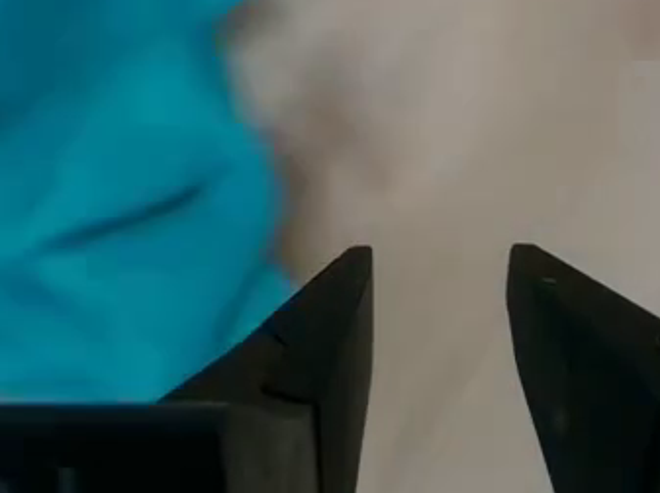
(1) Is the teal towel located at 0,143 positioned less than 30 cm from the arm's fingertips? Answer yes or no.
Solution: Yes.
